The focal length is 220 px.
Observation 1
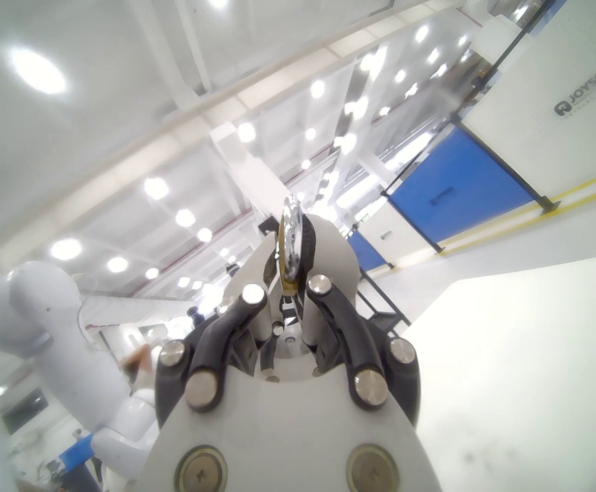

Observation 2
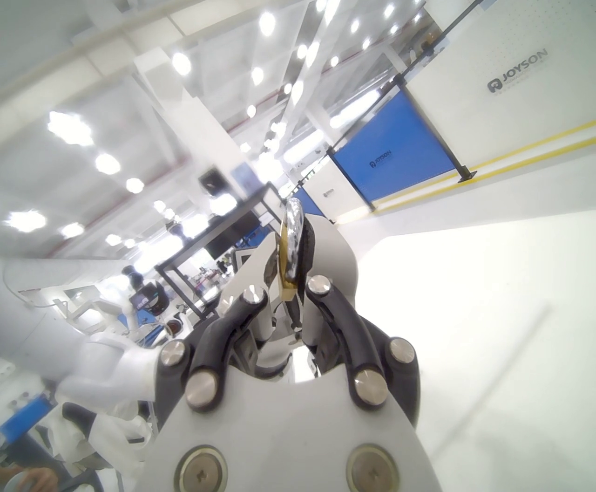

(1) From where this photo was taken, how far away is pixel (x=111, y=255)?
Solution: 527 cm.
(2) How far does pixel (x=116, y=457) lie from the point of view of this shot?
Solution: 106 cm.
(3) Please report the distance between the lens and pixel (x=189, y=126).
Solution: 271 cm.
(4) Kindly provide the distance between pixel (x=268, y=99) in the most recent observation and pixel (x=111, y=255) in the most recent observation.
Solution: 517 cm.
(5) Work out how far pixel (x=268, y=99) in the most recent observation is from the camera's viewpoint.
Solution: 450 cm.
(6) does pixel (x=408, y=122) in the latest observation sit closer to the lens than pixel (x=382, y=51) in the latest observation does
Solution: Yes.
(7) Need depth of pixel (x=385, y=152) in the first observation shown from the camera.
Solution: 580 cm.
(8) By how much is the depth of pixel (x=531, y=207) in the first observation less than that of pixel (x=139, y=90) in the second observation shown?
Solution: 91 cm.
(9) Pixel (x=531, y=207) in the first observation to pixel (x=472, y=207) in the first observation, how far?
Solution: 48 cm.
